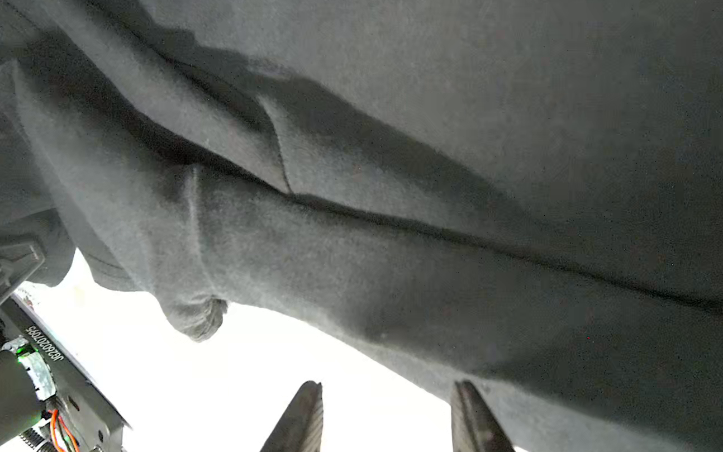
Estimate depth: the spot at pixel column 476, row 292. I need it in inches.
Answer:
~4.0 inches
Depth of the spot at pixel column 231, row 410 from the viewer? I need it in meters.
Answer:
~0.227 meters
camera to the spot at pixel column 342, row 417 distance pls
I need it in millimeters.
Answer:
~182 millimeters
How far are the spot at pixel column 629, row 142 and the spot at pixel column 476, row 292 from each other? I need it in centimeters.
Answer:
~5.1 centimeters
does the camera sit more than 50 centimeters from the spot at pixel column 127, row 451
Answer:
no
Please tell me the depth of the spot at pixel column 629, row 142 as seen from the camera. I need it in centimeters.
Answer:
~8.5 centimeters
